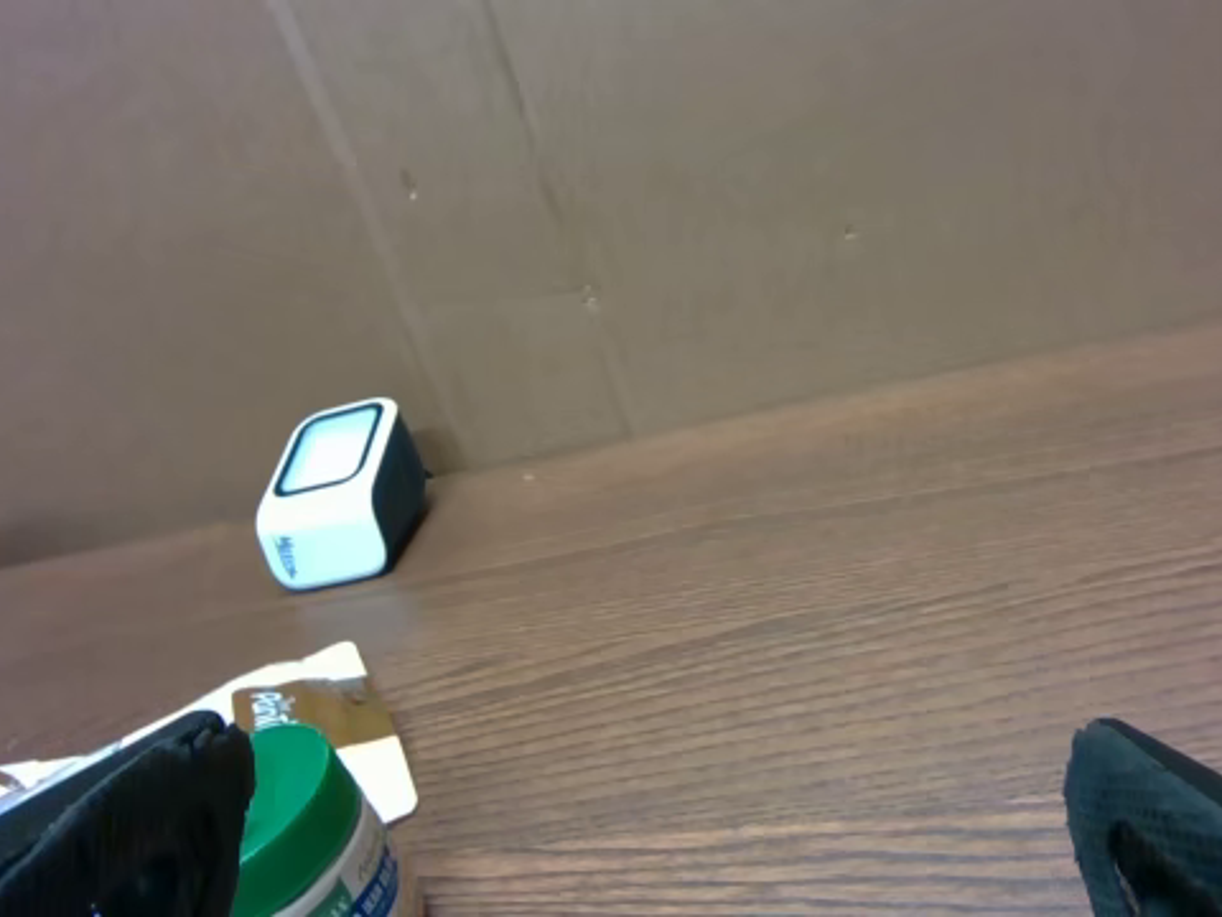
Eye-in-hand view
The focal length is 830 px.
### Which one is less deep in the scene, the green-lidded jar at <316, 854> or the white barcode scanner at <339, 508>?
The green-lidded jar

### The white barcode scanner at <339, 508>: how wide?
11.7 centimetres

